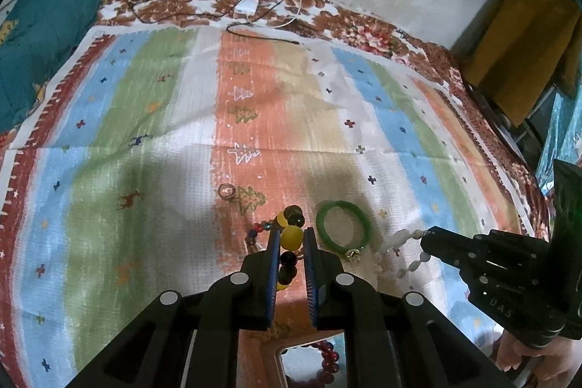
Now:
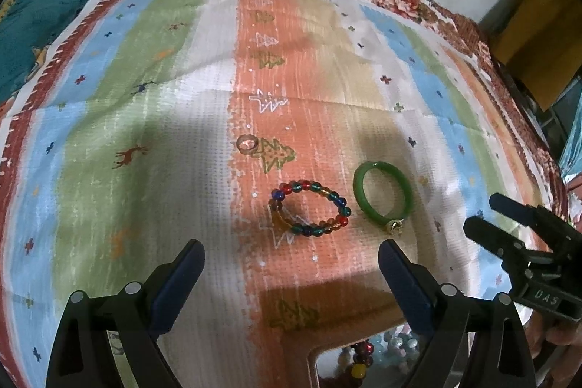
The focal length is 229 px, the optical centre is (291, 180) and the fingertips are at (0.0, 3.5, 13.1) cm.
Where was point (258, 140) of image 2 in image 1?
[235, 188]
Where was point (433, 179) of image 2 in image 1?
[392, 211]
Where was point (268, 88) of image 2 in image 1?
[244, 141]
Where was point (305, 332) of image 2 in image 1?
[276, 340]
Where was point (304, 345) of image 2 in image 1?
[273, 347]
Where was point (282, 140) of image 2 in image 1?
[255, 187]
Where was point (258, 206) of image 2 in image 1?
[236, 242]
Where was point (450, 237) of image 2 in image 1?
[410, 261]
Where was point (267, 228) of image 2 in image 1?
[244, 259]
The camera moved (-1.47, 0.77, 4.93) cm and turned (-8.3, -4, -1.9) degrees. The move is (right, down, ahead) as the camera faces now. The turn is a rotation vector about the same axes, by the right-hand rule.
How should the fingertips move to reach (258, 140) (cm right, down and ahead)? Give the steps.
In image 1: (235, 188)
Lens distortion: too large to triangulate
Depth by eye ≈ 21.9 cm
Right of the camera ≈ -3.2 cm
Down from the camera ≈ -4.0 cm
Offset = (right, down, depth) - fingertips = (-3.2, -4.0, 21.9) - (0.0, 3.5, 13.1) = (-3.2, -7.5, 8.8) cm
Would the fingertips close on that exact spot? no
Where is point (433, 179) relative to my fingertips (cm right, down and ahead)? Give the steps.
In image 1: (392, 211)
Lens distortion: too large to triangulate
Depth by eye ≈ 26.3 cm
Right of the camera ≈ 19.0 cm
Down from the camera ≈ -0.2 cm
Offset = (right, down, depth) - fingertips = (19.0, -0.2, 26.3) - (0.0, 3.5, 13.1) = (19.0, -3.7, 13.2) cm
Would the fingertips close on that exact spot? no
